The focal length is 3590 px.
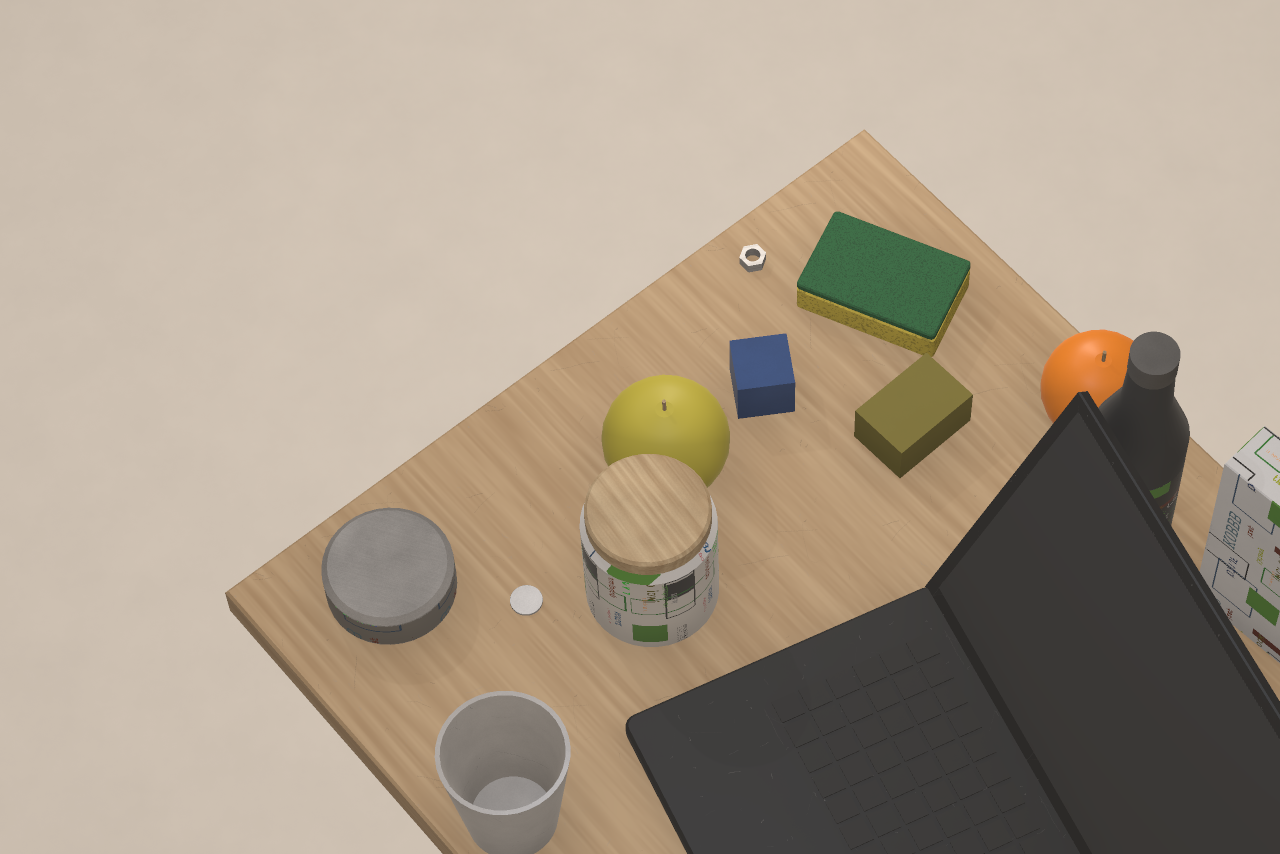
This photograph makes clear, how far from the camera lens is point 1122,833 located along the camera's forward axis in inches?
85.34

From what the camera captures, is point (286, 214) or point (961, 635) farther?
point (286, 214)

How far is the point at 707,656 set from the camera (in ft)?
7.51

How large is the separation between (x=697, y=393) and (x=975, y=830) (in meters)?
0.33

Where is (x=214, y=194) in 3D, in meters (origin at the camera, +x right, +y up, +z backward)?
(-0.425, 0.232, -3.588)

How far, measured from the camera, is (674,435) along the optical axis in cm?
228.4

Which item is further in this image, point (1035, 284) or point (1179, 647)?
point (1035, 284)

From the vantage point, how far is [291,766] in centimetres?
327.7

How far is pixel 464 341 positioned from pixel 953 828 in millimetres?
1375

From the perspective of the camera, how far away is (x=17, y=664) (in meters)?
3.34

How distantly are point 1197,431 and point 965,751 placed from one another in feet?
4.08

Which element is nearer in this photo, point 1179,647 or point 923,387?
point 1179,647

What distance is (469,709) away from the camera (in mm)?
2173

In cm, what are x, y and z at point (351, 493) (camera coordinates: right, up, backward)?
(-27.4, -6.3, -341.5)

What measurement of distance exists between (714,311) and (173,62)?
1392 mm

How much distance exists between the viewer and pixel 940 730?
7.361 feet

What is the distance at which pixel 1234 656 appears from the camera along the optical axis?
2076 millimetres
